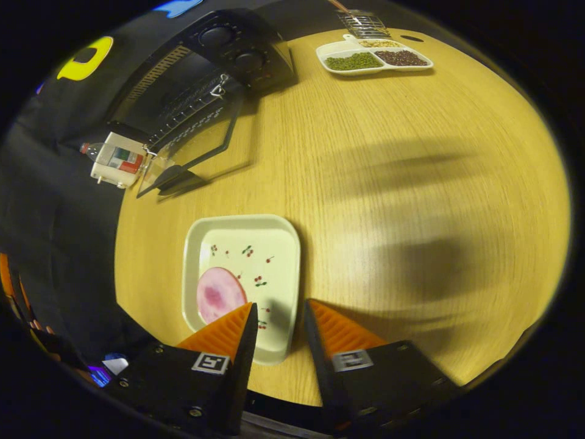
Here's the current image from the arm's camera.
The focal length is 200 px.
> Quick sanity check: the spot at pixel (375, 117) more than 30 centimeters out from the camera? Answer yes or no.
No.
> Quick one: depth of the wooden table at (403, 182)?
12.7 centimeters.
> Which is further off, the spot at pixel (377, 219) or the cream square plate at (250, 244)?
The cream square plate at (250, 244).
